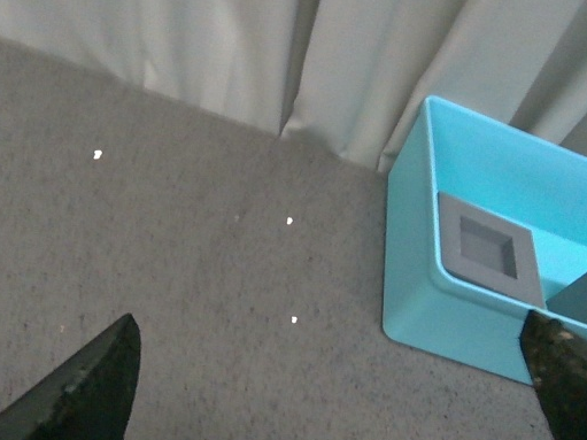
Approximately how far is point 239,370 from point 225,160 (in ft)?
0.743

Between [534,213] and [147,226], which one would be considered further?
[534,213]

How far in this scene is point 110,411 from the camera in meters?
0.082

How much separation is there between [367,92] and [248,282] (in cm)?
23.9

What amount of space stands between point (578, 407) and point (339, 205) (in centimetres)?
40.0

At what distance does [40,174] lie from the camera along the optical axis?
0.385 m

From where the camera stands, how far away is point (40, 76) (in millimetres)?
469

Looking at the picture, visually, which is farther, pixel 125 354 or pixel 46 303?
pixel 46 303

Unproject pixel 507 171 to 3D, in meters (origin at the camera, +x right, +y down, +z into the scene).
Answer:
(0.235, -0.053, 0.512)

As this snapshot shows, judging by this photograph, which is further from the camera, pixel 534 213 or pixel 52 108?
pixel 534 213

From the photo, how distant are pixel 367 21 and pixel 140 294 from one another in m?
0.299

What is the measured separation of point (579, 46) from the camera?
43.2 centimetres

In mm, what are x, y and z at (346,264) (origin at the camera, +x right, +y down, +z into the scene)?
(49, 42, 426)

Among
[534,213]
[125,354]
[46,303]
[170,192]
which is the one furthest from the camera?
[534,213]

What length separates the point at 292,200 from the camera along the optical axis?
462 millimetres

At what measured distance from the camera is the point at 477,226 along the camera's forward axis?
0.388 metres

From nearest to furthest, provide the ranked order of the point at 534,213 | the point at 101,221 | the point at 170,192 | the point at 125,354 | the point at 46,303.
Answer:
the point at 125,354 < the point at 46,303 < the point at 101,221 < the point at 170,192 < the point at 534,213

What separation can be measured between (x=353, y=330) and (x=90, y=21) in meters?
0.394

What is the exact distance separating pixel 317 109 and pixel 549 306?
308 millimetres

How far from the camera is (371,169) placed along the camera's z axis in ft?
1.763

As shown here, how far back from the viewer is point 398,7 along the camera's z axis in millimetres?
422

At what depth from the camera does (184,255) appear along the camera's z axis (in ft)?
1.230

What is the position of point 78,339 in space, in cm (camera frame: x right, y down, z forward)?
(-14.5, 8.1, 30.1)
